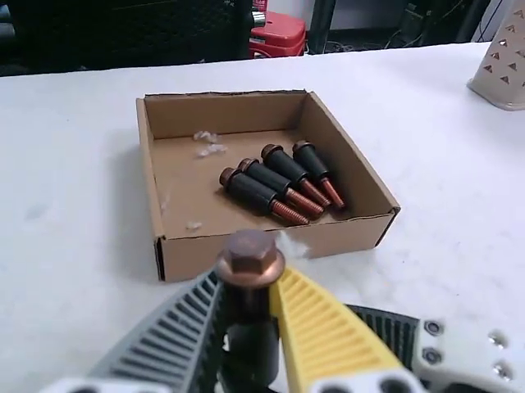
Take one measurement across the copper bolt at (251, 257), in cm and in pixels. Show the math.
Actual span ~ 1.9 cm
Edges: (246, 288), (256, 230)
Apparent span = sqrt((256 - 246)**2 + (288 - 230)**2) = 59 px
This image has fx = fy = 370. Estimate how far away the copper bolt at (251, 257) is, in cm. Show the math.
Distance = focal length * actual span / apparent span = 370 * 1.9 / 59 = 11.9 cm
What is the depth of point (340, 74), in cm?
53.3
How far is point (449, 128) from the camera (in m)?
0.459
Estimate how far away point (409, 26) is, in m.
2.115
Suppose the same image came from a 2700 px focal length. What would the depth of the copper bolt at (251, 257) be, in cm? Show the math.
Distance = focal length * actual span / apparent span = 2700 * 1.9 / 59 = 86.9 cm
